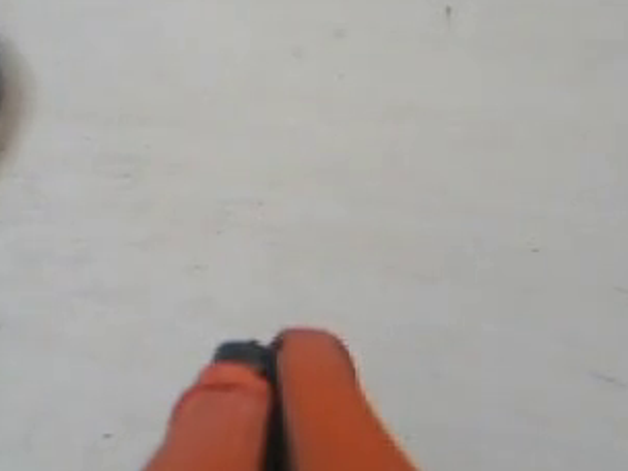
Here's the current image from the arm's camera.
Work out whether the spot at (453, 393) or the spot at (248, 370) is the more distant one. Tell me briefly. That would be the spot at (453, 393).
What's the range from the camera to the spot at (333, 13), in centimeters? Tell me briefly. It's 54.9 centimeters away.
How far is the spot at (246, 240) from me, looking through this camera, in centimeters? Tell me briefly. Roughly 41.9 centimeters.
